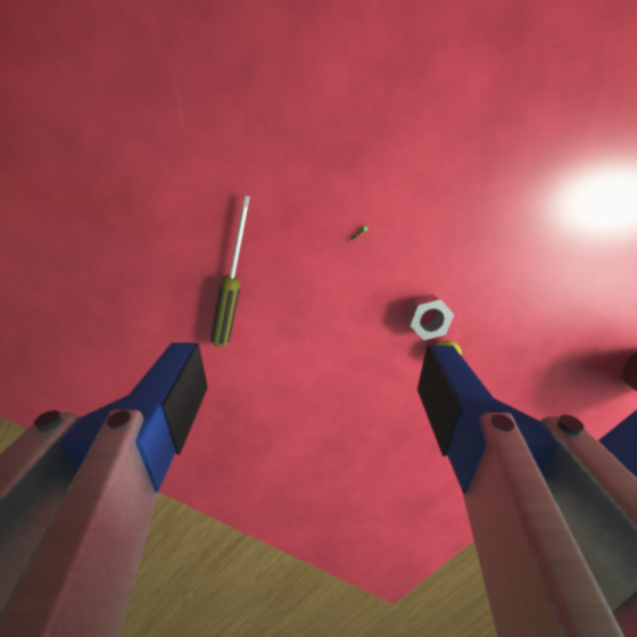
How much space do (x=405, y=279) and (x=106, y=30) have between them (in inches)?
12.60

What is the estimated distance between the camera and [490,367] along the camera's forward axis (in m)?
0.371

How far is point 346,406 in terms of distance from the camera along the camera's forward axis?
0.379 m

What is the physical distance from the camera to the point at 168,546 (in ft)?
5.504

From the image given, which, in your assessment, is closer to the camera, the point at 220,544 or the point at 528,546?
the point at 528,546

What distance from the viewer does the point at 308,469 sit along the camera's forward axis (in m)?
0.408

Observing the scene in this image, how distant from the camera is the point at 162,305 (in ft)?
1.072

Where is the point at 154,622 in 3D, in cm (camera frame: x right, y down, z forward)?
(-94.6, 175.1, 187.8)

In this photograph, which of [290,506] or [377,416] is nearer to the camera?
[377,416]

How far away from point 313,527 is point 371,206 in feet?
1.362

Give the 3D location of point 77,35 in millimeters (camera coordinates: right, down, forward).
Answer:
(-185, -218, 251)

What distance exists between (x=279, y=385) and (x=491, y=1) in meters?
0.386

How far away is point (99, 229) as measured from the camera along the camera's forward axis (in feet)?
0.983

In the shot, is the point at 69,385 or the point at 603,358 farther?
the point at 603,358

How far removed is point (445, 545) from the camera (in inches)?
18.42

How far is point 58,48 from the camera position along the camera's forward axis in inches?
9.97

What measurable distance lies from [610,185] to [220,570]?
87.55 inches
